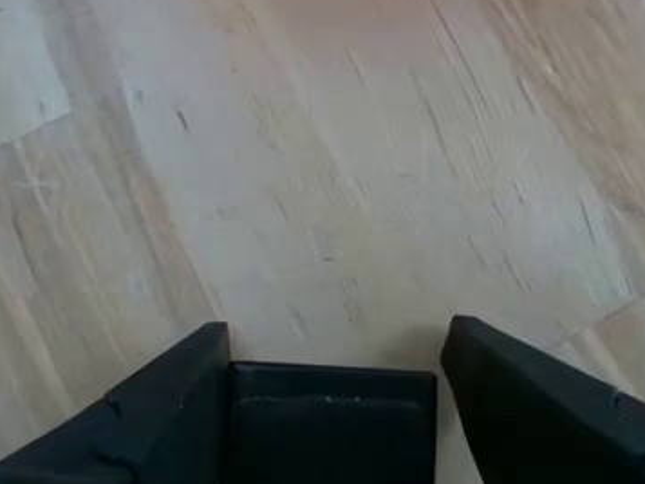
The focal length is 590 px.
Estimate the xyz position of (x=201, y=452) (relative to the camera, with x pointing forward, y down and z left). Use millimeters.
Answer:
(82, 30, 17)

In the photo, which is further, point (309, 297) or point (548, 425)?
point (309, 297)

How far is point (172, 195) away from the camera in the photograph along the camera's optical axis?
0.105m

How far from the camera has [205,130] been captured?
10.7 cm

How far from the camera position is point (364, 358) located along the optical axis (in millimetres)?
103

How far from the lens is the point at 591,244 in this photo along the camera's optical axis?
10.8 centimetres

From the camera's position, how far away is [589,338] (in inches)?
4.15

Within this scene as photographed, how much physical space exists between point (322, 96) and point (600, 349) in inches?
2.66

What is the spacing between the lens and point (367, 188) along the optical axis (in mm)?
107

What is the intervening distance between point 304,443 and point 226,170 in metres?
0.049

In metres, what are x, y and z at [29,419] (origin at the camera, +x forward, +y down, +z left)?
(0.099, 0.031, 0.051)

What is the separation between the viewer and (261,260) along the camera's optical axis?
10.5 cm

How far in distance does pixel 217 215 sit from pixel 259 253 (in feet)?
0.034

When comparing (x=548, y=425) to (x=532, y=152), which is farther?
(x=532, y=152)

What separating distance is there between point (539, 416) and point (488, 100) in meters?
0.059

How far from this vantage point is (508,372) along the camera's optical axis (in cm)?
8.5

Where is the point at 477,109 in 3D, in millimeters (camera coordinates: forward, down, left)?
(110, -25, -29)

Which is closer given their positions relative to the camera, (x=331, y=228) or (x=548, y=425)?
(x=548, y=425)

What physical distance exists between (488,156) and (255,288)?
0.161 feet

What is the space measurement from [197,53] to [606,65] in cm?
7.7

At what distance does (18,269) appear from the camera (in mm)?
102
